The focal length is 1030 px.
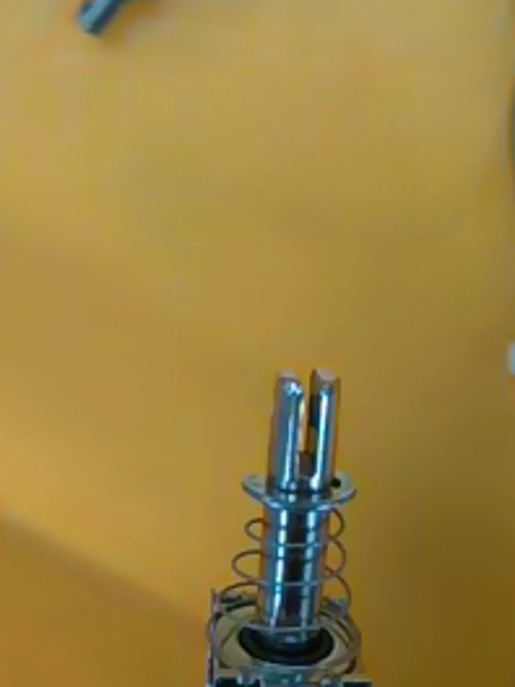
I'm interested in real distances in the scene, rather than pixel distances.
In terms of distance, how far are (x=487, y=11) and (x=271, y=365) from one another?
0.07m

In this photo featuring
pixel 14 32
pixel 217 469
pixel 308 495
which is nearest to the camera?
pixel 308 495

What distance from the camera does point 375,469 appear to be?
195 millimetres

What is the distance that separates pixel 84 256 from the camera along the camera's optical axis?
185 millimetres

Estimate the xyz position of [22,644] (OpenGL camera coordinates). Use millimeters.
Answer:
(-41, -52, -176)

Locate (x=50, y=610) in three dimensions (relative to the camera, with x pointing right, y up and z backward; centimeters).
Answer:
(-3.8, -4.9, -18.8)

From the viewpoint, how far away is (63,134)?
0.18 meters

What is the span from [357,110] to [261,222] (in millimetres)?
25

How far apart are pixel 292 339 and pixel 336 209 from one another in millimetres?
25

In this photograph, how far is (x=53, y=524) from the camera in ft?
0.66

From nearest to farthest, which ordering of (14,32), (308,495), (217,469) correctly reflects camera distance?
1. (308,495)
2. (14,32)
3. (217,469)

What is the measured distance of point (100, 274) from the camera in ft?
0.61

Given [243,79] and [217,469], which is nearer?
[243,79]

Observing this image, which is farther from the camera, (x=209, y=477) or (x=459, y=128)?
(x=209, y=477)

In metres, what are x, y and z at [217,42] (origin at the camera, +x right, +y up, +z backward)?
(-0.007, 0.050, -0.173)

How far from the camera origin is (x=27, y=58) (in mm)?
175

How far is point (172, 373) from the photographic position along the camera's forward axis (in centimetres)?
19.1

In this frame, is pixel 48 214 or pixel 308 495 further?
pixel 48 214

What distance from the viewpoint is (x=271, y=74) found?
0.17 metres

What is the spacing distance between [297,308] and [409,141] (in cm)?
3.5

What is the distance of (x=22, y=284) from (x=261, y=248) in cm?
4.4

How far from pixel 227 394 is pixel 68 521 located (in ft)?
0.14

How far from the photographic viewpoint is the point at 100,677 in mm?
180
